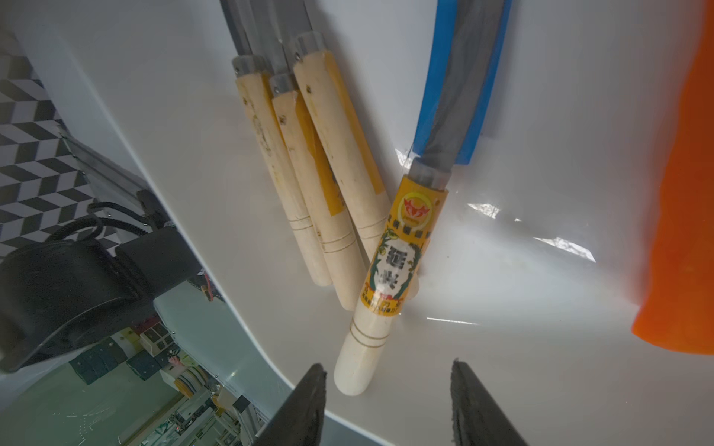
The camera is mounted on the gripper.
The photo places point (366, 419) at a depth of fourteen centimetres.
The camera is separated from point (70, 262) by twenty-one centimetres.
Depth-wise, of point (568, 425) and point (607, 165), the nearer is point (607, 165).
